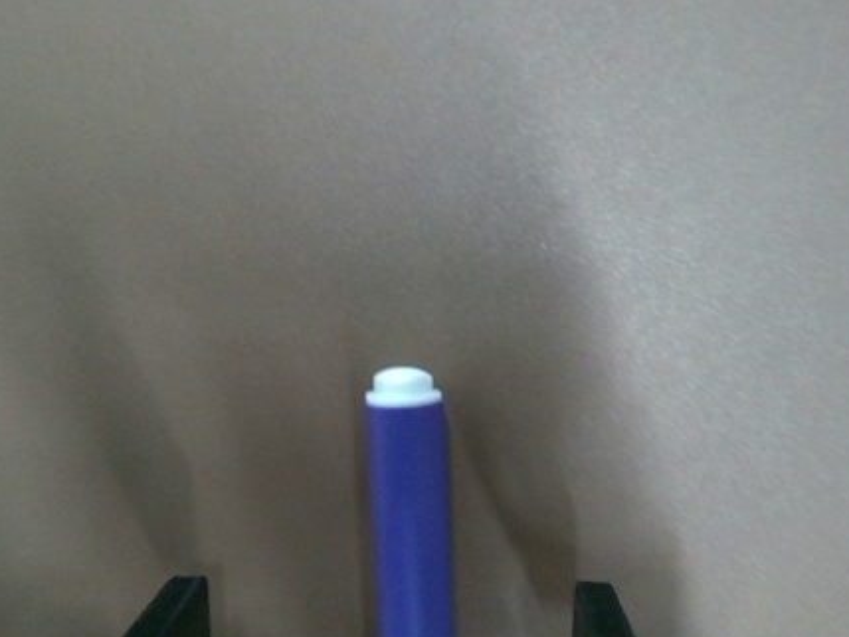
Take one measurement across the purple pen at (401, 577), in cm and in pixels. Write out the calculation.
Physical size ≈ 1.5 cm
Edges: (374, 579), (451, 575)
Size in the image = √((451 − 374)² + (579 − 575)²) = 77 px
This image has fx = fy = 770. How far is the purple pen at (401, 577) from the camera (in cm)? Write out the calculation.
Depth = focal length × physical size / size in the image = 770 × 1.5 / 77 = 15.0 cm
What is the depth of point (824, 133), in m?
0.15
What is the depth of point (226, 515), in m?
0.16
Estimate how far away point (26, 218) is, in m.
0.16
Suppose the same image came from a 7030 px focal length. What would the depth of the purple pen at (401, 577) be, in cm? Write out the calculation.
Depth = focal length × physical size / size in the image = 7030 × 1.5 / 77 = 136.9 cm
